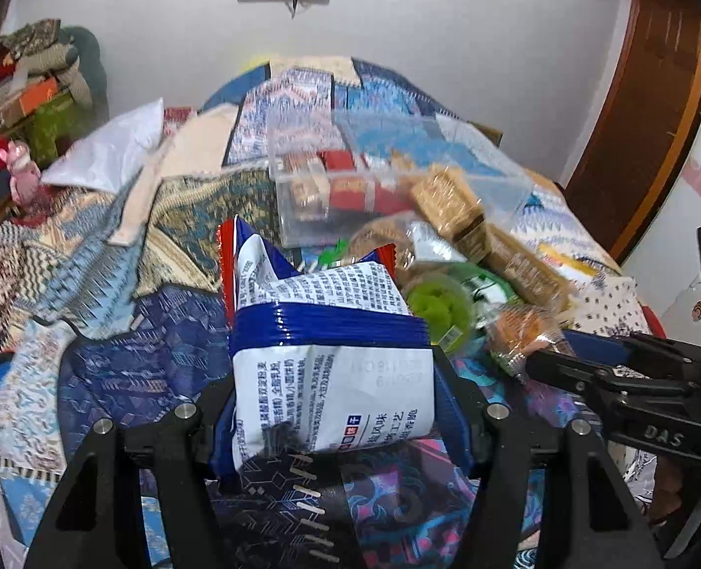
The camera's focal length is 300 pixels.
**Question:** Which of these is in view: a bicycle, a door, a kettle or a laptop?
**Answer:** Door

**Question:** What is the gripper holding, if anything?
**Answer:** A blue-and-white snack packet

**Question:** Estimate the extra distance from the camera to point x=302, y=182 compared with point x=297, y=325. (in mm)
**Answer:** 136 mm

**Question:** How far does the camera sit from the white pillow seen at x=111, y=147? (in mm)
**Answer:** 592 mm

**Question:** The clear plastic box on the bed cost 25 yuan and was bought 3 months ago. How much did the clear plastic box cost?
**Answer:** 25 yuan

**Question:** Along the viewing direction, how far away is the blue-and-white biscuit packet seen at x=323, y=350? (in mm)
**Answer:** 76 mm

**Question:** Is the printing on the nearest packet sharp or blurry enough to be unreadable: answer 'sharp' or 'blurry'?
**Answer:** Sharp

